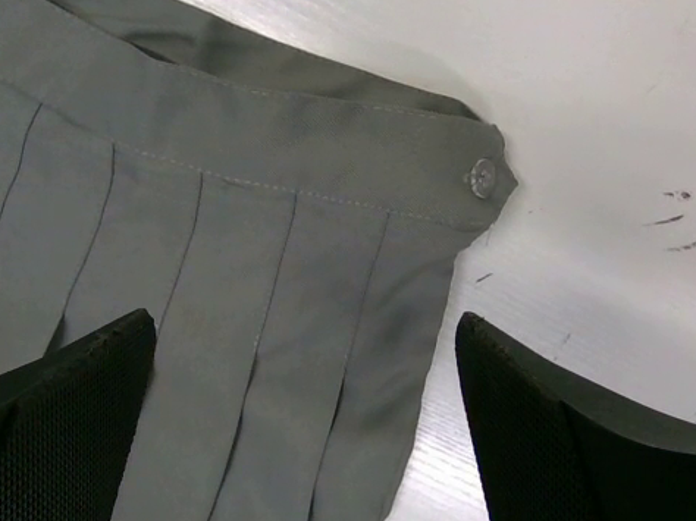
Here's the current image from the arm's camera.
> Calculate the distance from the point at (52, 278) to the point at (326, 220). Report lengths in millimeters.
128 millimeters
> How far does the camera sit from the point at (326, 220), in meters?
0.252 meters
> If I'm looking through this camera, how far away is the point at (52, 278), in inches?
10.1 inches
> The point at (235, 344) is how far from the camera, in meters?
0.265 meters
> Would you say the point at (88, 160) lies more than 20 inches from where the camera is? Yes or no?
no
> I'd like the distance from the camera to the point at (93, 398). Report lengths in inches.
4.3 inches
